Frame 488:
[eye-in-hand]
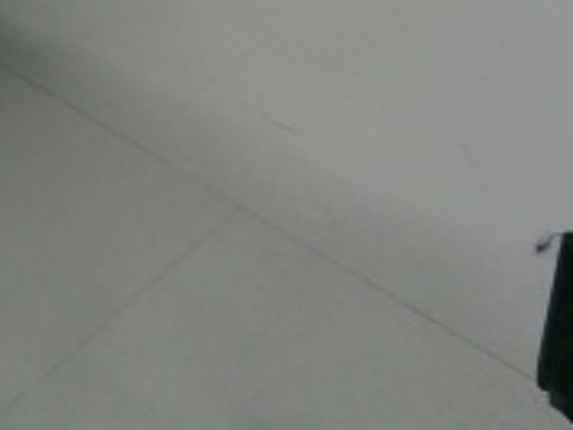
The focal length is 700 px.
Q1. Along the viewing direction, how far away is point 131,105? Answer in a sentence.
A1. From the look of it, point 131,105 is 225 millimeters from the camera.

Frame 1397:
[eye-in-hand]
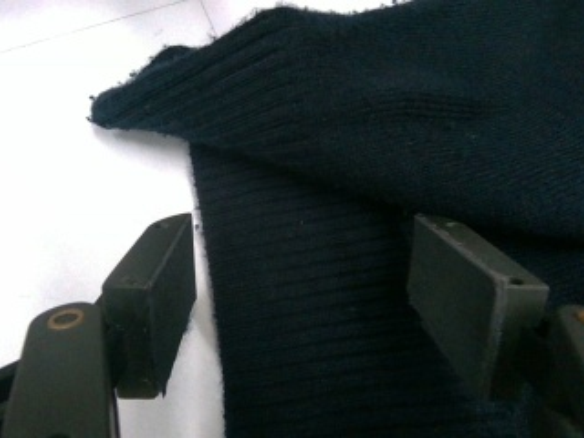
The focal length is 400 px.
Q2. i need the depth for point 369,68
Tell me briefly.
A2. The depth of point 369,68 is 130 millimeters.

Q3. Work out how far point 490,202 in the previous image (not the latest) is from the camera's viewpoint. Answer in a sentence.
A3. The camera's distance to point 490,202 in the previous image (not the latest) comes out to 203 millimeters.

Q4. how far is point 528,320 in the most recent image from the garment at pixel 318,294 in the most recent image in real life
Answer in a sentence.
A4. Measured point to point, the garment at pixel 318,294 in the most recent image and point 528,320 in the most recent image are 42 millimeters apart.

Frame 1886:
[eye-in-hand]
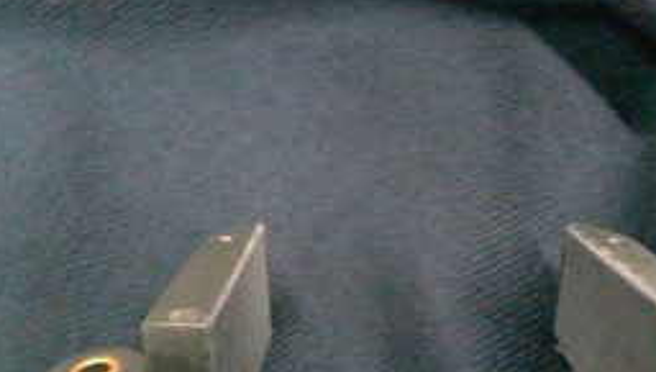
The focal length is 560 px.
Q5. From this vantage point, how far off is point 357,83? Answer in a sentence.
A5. From the look of it, point 357,83 is 147 millimeters from the camera.

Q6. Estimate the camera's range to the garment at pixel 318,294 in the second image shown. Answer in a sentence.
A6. Seen from the camera, the garment at pixel 318,294 in the second image shown lies at a depth of 94 millimeters.

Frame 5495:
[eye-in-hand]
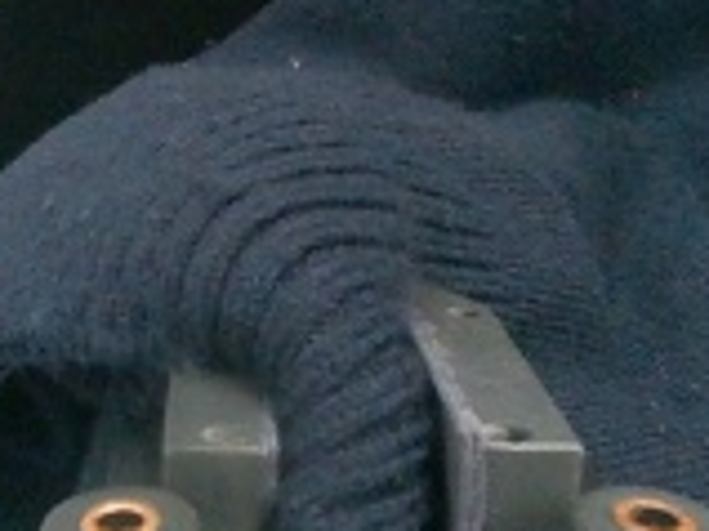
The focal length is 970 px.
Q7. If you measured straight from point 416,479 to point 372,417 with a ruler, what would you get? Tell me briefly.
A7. The distance from point 416,479 to point 372,417 is 7 millimeters.

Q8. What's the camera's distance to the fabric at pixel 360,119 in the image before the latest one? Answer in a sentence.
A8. Looking through the camera, the fabric at pixel 360,119 in the image before the latest one is about 143 millimeters away.

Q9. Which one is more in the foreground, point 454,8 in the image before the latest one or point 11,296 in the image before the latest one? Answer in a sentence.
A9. Weighing point 454,8 in the image before the latest one against point 11,296 in the image before the latest one for camera distance, the nearer is point 11,296 in the image before the latest one.

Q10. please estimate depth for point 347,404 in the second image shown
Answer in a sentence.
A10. From where the picture was taken, point 347,404 in the second image shown is about 87 millimeters away.

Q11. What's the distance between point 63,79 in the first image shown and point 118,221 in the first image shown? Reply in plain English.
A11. Straight-line distance, point 63,79 in the first image shown to point 118,221 in the first image shown: 71 millimeters.

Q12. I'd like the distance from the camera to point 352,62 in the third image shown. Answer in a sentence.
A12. Point 352,62 in the third image shown appears at a camera distance of 148 millimeters.

